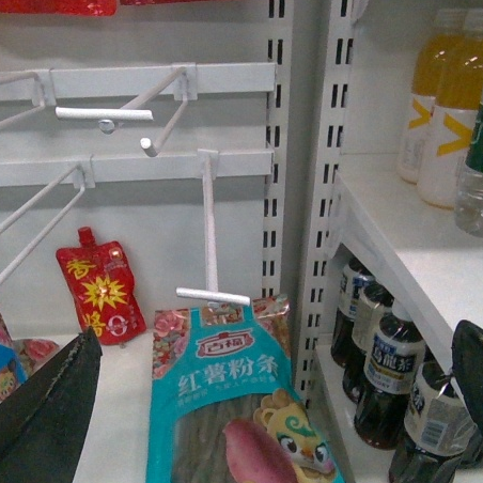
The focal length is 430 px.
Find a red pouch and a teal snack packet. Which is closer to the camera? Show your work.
Red pouch: at (99, 297), depth ≈ 59.8 cm
Teal snack packet: at (232, 414), depth ≈ 46.1 cm
Comparison: 46.1 < 59.8
Closer to the camera: teal snack packet
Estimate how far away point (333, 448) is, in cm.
57.2
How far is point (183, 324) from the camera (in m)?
0.62
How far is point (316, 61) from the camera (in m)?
0.51
